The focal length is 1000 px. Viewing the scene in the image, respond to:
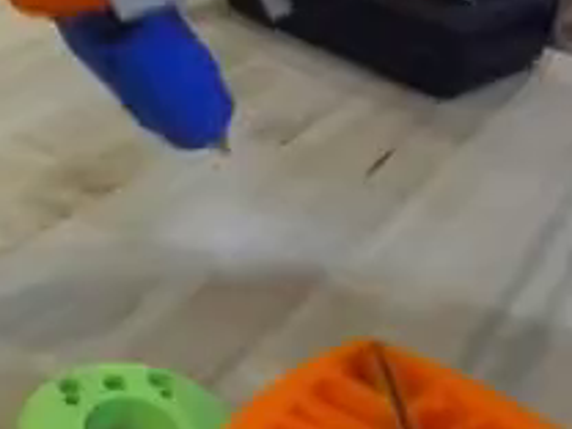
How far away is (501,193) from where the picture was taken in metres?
0.69

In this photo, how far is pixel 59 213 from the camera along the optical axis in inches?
21.65

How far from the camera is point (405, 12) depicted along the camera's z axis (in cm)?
79.8

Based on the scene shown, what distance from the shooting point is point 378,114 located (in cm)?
76.4

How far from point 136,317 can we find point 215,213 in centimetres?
12.1

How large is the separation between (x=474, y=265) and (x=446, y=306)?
0.05 metres

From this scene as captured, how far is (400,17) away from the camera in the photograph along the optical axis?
80.2cm

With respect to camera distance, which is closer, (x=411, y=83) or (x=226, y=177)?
(x=226, y=177)

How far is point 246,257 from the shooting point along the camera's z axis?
552 mm

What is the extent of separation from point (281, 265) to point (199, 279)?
2.02 inches

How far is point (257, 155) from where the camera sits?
665mm

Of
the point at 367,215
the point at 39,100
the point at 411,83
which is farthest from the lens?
the point at 411,83

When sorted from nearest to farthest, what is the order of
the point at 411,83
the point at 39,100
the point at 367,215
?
the point at 367,215
the point at 39,100
the point at 411,83

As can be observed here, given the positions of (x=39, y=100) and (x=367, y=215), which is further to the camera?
(x=39, y=100)

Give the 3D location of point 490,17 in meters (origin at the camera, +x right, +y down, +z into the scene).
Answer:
(0.153, -0.148, 0.820)

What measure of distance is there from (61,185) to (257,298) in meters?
0.14

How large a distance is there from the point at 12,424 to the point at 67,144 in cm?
26.4

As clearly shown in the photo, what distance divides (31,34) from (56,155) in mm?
201

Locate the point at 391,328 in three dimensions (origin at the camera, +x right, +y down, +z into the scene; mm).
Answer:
(53, 58, 519)

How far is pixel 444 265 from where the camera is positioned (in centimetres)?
58.7

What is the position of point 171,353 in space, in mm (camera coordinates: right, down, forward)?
(-53, 65, 462)

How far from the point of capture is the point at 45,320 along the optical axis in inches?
18.28
